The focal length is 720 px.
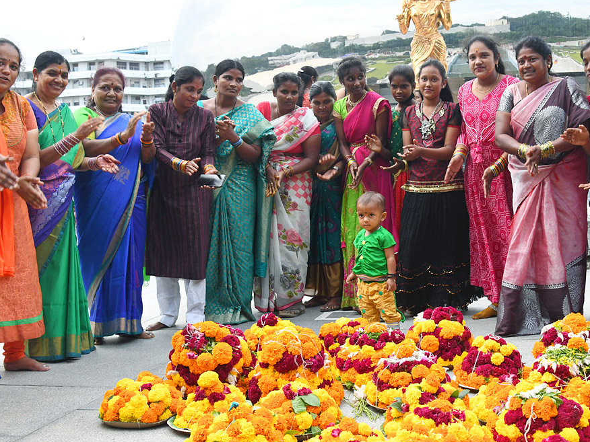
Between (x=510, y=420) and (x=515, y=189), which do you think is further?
(x=515, y=189)

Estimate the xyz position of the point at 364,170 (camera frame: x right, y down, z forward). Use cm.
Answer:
(62, -45, 643)

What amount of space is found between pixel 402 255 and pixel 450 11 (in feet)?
28.5

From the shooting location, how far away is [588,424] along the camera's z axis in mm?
2875

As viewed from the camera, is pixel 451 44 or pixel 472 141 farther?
pixel 451 44

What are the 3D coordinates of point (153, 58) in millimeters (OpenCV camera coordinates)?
(-6964, -8013, 35790)

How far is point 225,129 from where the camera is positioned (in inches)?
236

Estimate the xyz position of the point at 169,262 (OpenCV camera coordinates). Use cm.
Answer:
(-104, 35, 597)

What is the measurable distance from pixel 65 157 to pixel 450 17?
33.0ft

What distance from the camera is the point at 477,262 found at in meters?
5.98

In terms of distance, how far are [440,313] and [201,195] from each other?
2.52 m

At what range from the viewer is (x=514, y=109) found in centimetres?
545

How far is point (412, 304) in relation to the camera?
6253 mm

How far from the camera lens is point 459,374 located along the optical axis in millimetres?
3967

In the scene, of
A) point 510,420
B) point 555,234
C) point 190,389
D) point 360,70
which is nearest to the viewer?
point 510,420

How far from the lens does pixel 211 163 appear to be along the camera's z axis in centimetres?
600

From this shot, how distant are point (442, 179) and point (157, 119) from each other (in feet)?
8.02

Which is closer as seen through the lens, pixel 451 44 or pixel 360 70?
pixel 360 70

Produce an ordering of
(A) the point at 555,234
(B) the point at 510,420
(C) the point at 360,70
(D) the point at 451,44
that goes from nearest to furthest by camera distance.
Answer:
(B) the point at 510,420
(A) the point at 555,234
(C) the point at 360,70
(D) the point at 451,44

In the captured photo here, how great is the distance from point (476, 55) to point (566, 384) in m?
3.26

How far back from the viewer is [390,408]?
3.16 m

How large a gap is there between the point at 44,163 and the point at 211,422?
2.76 m

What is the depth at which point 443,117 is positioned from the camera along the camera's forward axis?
6134 mm
